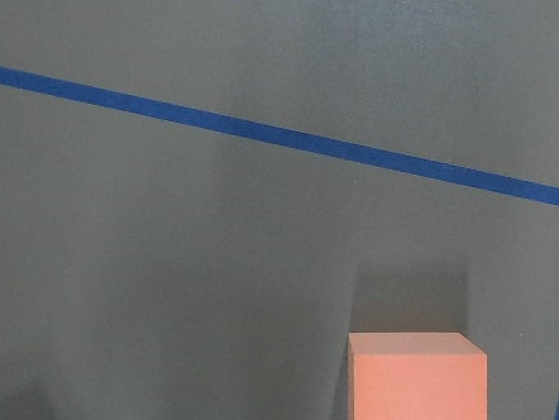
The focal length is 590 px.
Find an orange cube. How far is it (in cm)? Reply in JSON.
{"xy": [419, 385], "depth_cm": 27.3}
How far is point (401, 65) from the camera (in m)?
0.340
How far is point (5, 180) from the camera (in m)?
0.338
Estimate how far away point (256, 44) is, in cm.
34.1
